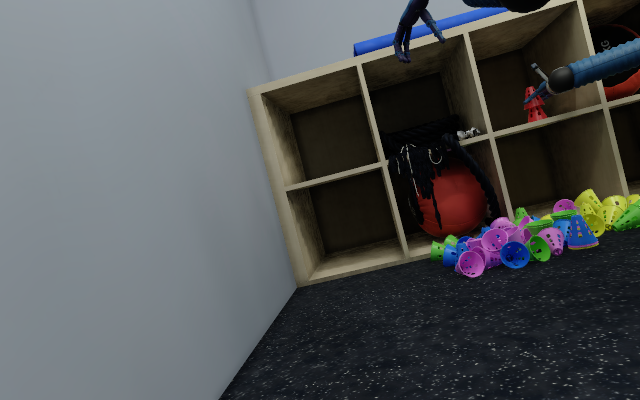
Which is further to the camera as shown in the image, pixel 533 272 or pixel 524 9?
pixel 533 272

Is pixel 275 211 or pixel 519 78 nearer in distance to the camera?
pixel 275 211

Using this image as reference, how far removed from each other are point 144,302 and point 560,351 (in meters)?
0.68

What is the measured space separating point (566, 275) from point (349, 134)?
1359 mm

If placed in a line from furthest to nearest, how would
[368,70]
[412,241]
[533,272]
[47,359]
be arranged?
[412,241] > [368,70] > [533,272] > [47,359]

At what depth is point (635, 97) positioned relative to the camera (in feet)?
4.99

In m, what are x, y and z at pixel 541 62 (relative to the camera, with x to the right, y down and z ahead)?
(0.982, -0.609, 1.926)

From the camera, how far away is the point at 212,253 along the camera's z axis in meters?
1.01

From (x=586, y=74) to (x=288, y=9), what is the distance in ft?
4.76

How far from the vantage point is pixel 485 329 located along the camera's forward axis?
33.97 inches

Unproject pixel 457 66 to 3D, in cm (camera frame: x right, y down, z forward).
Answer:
(56.4, -54.7, 178.2)

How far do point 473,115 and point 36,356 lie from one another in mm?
1634

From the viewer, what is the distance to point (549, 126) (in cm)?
201.2

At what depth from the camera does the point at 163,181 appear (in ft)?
2.83

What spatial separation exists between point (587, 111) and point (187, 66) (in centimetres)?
135.9

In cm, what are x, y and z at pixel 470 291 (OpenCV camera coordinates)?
(38.8, 23.6, 112.1)

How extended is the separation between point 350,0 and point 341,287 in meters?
1.49

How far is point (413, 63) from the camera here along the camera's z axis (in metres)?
1.84

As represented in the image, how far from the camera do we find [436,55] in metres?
1.80

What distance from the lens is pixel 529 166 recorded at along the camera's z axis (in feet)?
6.98

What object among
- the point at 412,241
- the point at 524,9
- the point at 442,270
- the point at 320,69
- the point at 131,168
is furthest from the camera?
the point at 412,241

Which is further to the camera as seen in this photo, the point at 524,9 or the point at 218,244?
the point at 218,244

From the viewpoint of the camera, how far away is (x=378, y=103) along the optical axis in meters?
2.20
